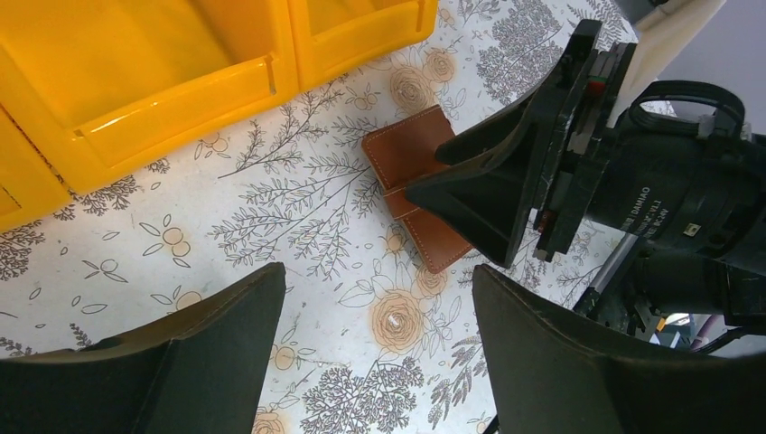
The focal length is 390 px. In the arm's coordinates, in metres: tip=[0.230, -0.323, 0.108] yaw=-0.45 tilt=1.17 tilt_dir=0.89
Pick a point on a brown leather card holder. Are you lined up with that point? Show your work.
Brown leather card holder: pixel (400, 146)
Spot straight below the gripper: (301, 285)
Error right in the picture: about 0.056 m
Error up in the picture: about 0.094 m
Picture right, in the arm's axes = (cos(yaw), sin(yaw)) = (cos(-0.45), sin(-0.45)) = (0.900, -0.435)
Picture up, in the arm's axes = (-sin(yaw), cos(yaw)) = (0.435, 0.900)
Move = error right * picture right + error up * picture up = 0.056 * (0.900, -0.435) + 0.094 * (0.435, 0.900) = (0.091, 0.060) m
Goal = tip + move = (0.230, -0.323) + (0.091, 0.060) = (0.321, -0.263) m
Length of the move = sqrt(0.091^2 + 0.060^2) = 0.109 m
Lined up (within 0.02 m)? 0.109 >= 0.02, so no
